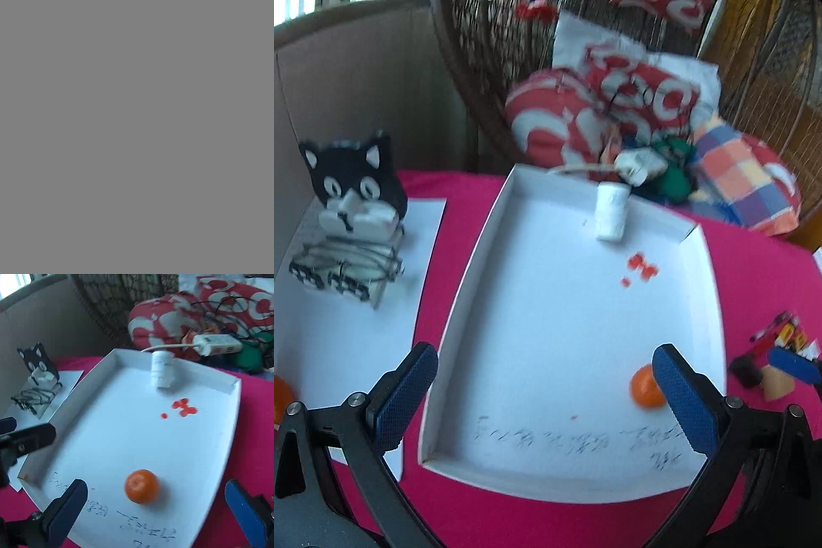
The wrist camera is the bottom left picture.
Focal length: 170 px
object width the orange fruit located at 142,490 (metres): 0.042
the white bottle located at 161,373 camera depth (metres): 0.256
